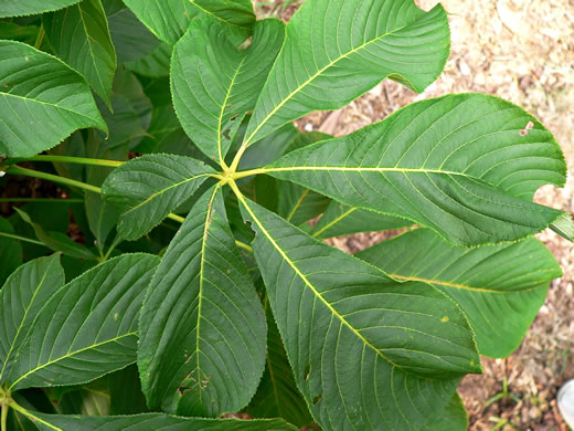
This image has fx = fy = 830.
Is the green leaflet at (439,169) more than 15 cm in width? Answer in JSON.
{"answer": false}
what length is the green leaflet at (439,169)
(Unit: cm) Answer in JSON.
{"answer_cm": 17.7}
From the image, estimate how long the plant stem at (91,188) really is. (Unit: cm) Answer in JSON.
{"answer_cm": 18.2}
Nearer to camera: the plant stem at (91,188), or the green leaflet at (439,169)? Answer in JSON.
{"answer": "green leaflet"}
